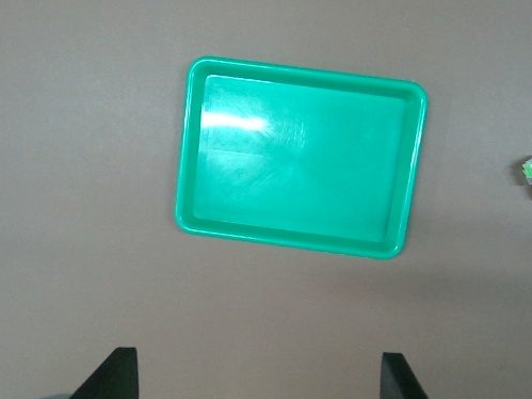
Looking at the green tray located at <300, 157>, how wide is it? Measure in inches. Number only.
13.2
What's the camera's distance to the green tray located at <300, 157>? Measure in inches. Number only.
24.1
